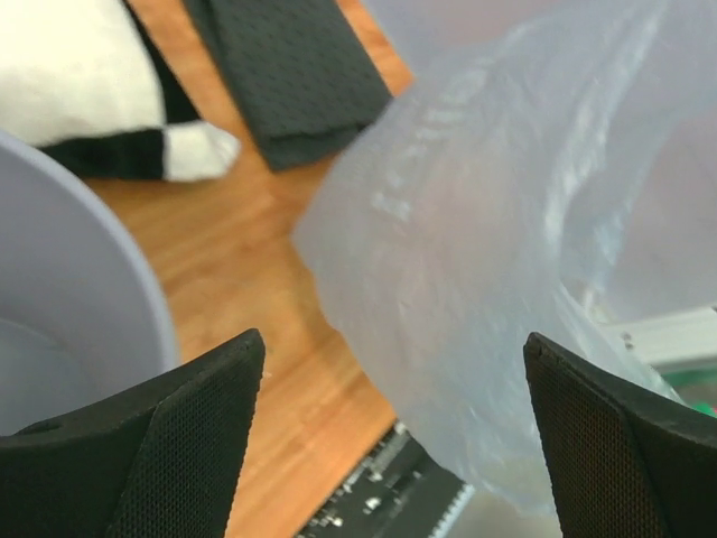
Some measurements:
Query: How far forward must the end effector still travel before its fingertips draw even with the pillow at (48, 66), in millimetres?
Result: That'd be 239 millimetres.
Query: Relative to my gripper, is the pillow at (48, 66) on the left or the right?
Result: Left for the pillow at (48, 66).
